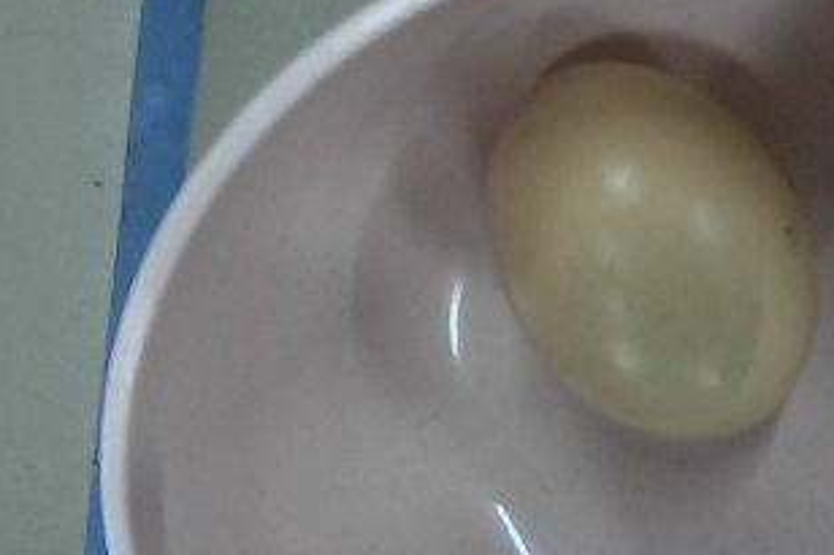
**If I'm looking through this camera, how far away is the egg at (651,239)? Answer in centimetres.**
17.0 centimetres

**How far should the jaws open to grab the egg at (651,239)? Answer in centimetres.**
5.4 centimetres

